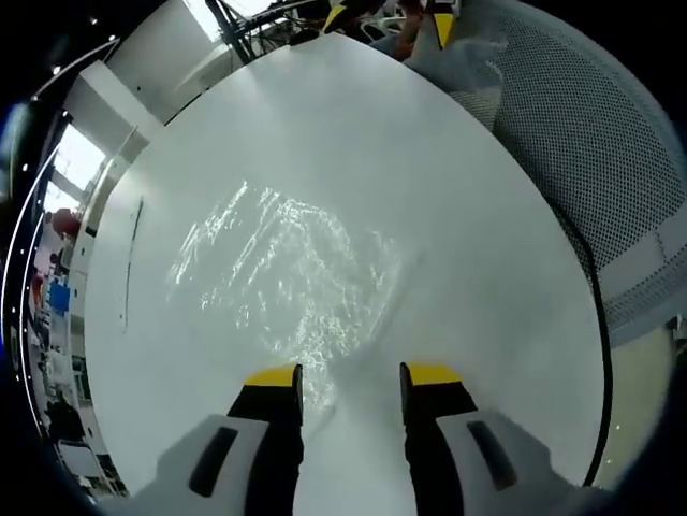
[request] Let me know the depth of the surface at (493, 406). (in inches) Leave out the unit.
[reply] 4.3
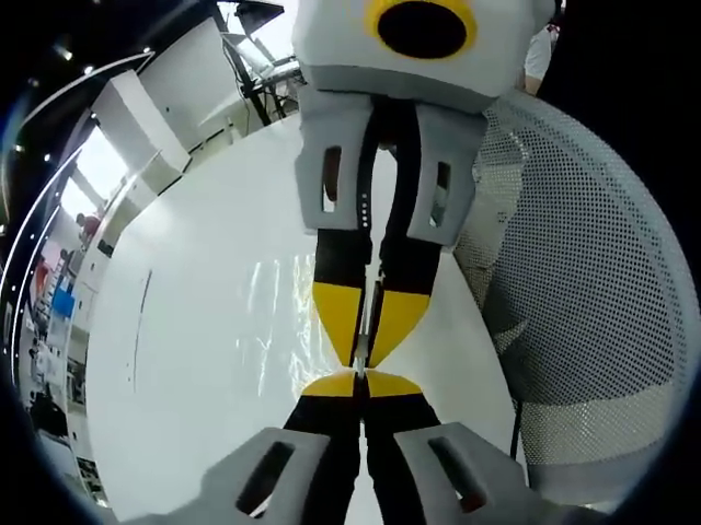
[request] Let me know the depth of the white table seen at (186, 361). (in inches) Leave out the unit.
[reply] 9.8
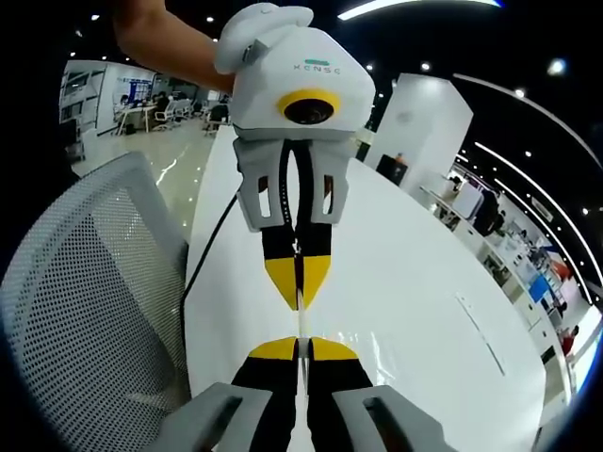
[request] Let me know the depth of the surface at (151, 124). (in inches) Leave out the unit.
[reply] 133.3
